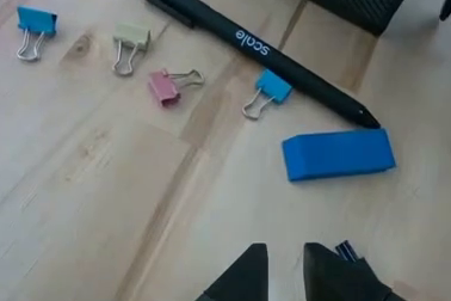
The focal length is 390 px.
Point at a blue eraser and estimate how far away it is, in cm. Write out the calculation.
Position in the image: (352, 152)
Opposite edges: (286, 159), (390, 148)
Size in pixels = sqrt((390 - 286)^2 + (159 - 148)^2) = 105 px
Real size: about 4.9 cm
Depth = focal length * real size / size in pixels = 390 * 4.9 / 105 = 18.2 cm
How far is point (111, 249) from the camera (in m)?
0.152
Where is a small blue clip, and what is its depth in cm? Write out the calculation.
Position in the image: (273, 86)
Opposite edges: (252, 118), (279, 77)
Size in pixels = sqrt((279 - 252)^2 + (118 - 77)^2) = 49 px
Real size: about 2.4 cm
Depth = focal length * real size / size in pixels = 390 * 2.4 / 49 = 19.1 cm
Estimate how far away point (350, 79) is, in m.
0.197
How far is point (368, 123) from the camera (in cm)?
18.3
